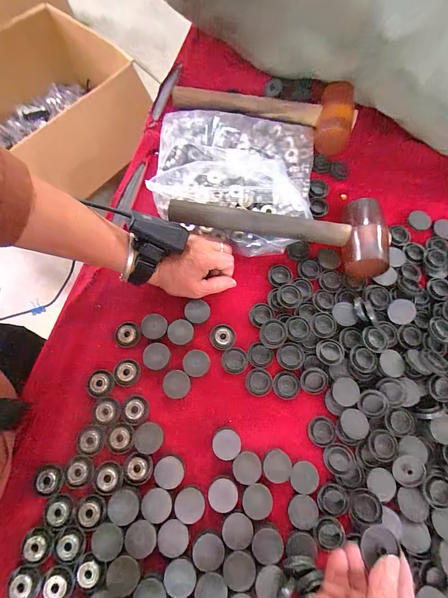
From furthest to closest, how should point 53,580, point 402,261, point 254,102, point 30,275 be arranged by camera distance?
1. point 30,275
2. point 254,102
3. point 402,261
4. point 53,580

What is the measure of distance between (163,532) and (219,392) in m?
0.15

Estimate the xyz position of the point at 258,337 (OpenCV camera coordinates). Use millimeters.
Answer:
(44, 51, 355)

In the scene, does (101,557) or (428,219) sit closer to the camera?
(101,557)

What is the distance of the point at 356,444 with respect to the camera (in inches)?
12.53

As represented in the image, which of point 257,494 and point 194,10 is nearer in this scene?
point 257,494

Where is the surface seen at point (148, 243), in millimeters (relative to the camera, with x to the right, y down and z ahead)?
(-88, -63, 323)

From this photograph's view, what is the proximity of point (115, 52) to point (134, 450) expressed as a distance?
1.31m

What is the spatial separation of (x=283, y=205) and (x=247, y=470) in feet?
1.12

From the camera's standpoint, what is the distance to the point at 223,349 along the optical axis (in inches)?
13.82

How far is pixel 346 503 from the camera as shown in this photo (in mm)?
298

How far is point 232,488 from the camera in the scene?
29.7 centimetres

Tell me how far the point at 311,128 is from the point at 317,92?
4.7 cm

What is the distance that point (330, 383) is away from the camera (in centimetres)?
33.5

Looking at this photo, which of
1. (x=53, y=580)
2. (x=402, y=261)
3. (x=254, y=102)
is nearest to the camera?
(x=53, y=580)

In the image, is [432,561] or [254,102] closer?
[432,561]

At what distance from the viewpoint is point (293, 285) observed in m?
0.38

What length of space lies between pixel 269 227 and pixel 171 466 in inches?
12.25

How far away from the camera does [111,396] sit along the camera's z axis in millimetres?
332

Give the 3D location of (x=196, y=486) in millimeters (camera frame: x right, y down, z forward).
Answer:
(-30, 207, 298)

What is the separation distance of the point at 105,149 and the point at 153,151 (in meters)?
1.28

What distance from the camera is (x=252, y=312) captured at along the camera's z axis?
14.52 inches

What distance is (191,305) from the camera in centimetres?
35.9
